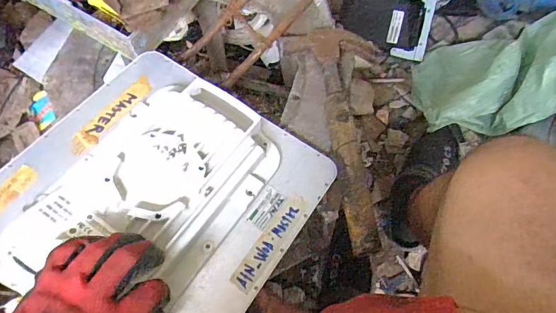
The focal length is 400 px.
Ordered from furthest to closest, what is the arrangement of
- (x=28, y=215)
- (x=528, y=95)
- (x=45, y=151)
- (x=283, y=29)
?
(x=528, y=95), (x=283, y=29), (x=45, y=151), (x=28, y=215)

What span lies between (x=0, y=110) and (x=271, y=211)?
776 mm

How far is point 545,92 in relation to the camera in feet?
2.469

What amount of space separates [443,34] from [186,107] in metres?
0.785

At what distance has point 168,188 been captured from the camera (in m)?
0.421

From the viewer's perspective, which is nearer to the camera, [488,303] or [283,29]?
[488,303]

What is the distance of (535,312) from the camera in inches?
12.13

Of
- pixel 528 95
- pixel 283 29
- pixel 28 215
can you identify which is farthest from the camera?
pixel 528 95

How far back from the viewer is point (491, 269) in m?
0.331

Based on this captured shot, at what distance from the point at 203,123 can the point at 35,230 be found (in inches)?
7.74

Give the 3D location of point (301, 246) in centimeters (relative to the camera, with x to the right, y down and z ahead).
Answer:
(4.7, 17.8, 79.8)

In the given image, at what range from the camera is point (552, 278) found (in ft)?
1.019

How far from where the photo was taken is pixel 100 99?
0.501 m

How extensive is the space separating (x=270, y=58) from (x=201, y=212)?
1.908ft

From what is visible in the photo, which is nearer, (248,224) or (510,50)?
(248,224)

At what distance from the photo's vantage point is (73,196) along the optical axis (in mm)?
402

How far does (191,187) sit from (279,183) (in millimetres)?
105

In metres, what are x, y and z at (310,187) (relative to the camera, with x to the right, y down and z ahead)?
(0.038, 0.036, 0.472)

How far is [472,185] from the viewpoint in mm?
360

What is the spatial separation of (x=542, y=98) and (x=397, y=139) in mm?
282

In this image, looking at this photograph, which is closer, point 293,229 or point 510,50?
point 293,229

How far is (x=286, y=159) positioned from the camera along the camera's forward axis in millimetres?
485

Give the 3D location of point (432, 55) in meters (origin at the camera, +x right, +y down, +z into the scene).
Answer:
(0.355, -0.231, 0.921)
